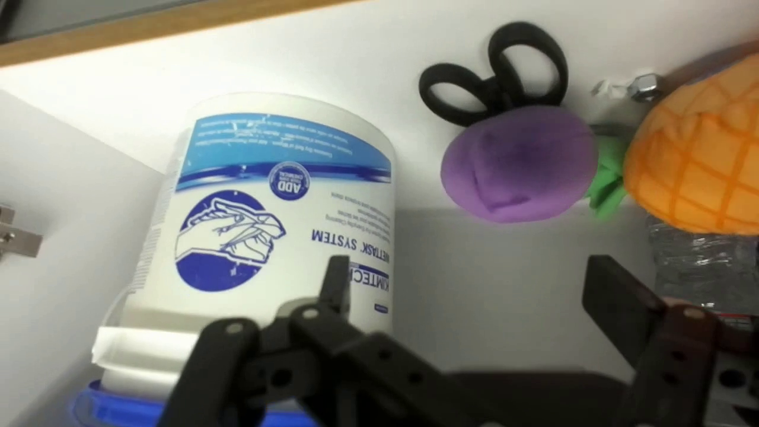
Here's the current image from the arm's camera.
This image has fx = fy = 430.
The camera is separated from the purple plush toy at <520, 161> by 21.5 centimetres.
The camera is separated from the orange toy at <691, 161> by 19.2 centimetres.
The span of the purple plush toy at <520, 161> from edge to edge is 8.1 centimetres.
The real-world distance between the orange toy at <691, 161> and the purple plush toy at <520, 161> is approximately 7.2 centimetres.
